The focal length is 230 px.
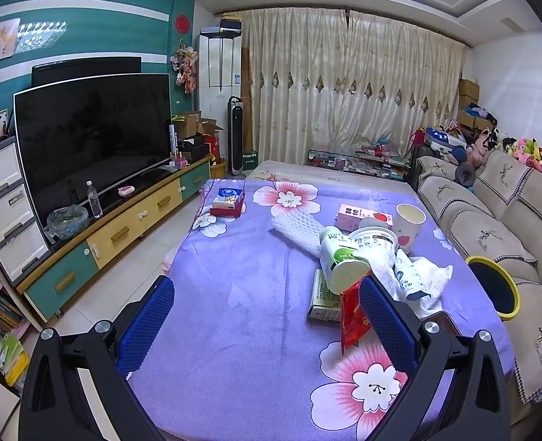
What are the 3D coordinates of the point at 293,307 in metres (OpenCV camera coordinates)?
(0.033, 0.122, 0.303)

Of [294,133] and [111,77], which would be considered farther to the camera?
[294,133]

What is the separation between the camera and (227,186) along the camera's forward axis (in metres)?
0.59

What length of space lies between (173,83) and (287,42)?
1.53 m

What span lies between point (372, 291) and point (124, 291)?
1429 millimetres

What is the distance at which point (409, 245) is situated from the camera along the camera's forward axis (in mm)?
386

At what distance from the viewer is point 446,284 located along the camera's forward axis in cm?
27.5

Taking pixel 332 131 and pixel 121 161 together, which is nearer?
pixel 121 161

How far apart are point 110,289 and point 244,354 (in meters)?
1.31

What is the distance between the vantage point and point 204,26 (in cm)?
191.0

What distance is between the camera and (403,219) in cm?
36.7

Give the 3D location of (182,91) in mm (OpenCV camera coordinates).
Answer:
(-998, -1462, 2132)

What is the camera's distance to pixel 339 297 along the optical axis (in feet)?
0.92

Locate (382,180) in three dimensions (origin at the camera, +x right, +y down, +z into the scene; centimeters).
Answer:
(127.0, -44.9, 233.8)

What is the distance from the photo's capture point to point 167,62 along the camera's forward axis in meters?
1.81

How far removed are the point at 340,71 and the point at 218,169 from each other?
1.98m

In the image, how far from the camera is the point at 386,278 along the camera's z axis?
0.25 metres

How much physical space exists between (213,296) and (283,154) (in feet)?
9.53

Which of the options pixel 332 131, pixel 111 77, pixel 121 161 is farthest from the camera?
pixel 332 131

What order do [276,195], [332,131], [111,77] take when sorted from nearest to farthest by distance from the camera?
[276,195] → [111,77] → [332,131]

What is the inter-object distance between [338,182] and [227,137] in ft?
4.47

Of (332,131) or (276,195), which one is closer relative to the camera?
(276,195)

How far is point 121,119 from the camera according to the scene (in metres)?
1.34
